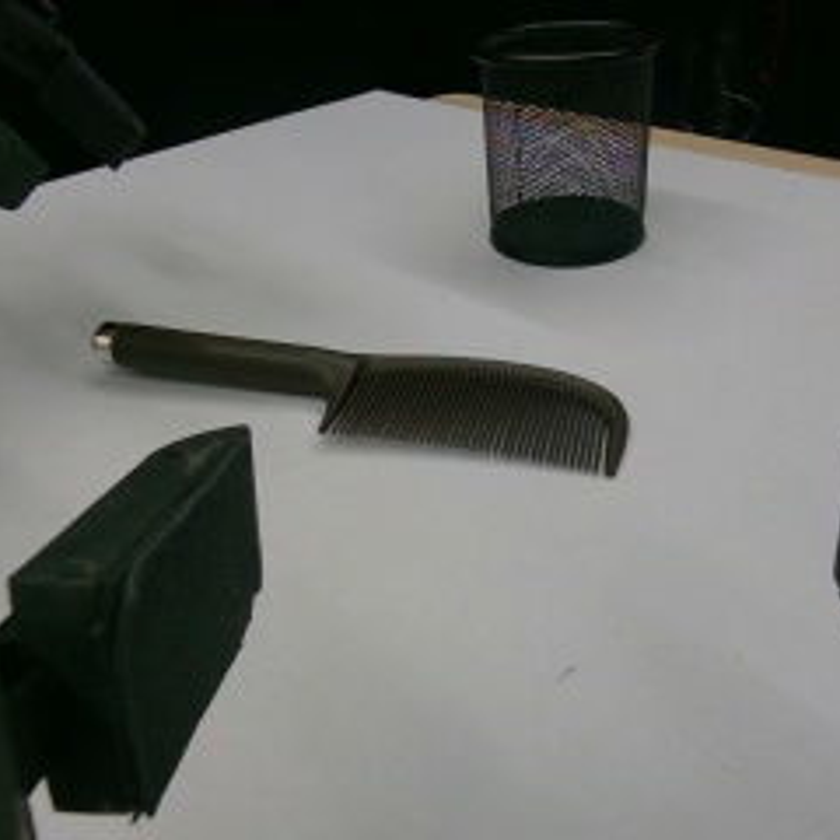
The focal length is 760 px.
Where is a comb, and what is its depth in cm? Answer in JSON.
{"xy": [390, 383], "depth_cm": 28.8}
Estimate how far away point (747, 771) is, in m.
0.168
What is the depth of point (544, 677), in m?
0.191
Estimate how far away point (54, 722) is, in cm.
6.6
